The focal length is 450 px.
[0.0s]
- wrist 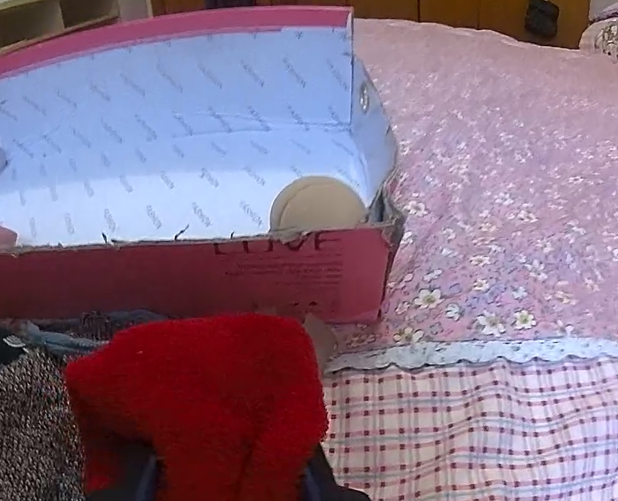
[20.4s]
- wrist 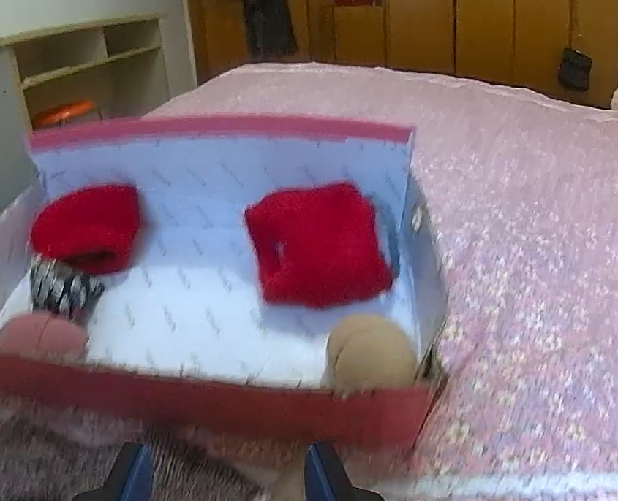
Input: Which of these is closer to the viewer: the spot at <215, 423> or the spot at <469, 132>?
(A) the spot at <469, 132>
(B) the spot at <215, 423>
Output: (B) the spot at <215, 423>
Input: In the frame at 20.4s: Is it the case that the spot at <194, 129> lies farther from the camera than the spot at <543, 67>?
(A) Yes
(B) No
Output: (B) No
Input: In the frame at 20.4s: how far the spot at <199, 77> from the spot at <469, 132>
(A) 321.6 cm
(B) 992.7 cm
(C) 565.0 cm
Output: (A) 321.6 cm
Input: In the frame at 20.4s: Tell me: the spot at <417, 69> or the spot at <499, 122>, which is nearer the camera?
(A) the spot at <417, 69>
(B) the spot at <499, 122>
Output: (B) the spot at <499, 122>
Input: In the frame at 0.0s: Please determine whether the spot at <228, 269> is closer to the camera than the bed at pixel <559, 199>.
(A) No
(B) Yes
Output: (B) Yes
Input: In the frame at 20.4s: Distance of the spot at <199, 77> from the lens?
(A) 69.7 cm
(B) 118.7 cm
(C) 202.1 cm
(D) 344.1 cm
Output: (D) 344.1 cm
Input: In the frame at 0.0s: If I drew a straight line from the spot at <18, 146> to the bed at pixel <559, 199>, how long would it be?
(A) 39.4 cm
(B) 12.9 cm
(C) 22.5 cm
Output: (A) 39.4 cm
